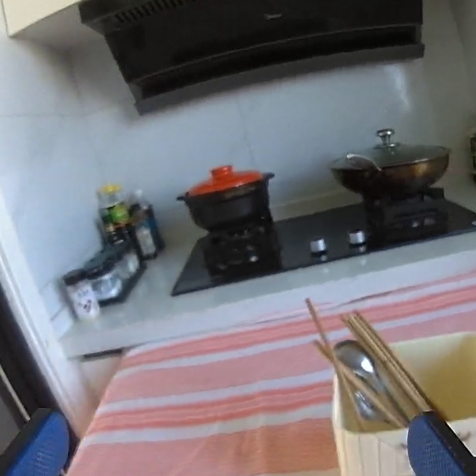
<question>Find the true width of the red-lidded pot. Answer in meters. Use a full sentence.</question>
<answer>The red-lidded pot is approximately 0.203m in width.</answer>
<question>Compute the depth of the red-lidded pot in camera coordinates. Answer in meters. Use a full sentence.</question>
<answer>The z-distance from the camera to the red-lidded pot is 0.934m.</answer>
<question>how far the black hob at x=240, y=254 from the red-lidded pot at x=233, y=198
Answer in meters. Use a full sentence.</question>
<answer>From the black hob at x=240, y=254 to the red-lidded pot at x=233, y=198 it is 0.139m.</answer>
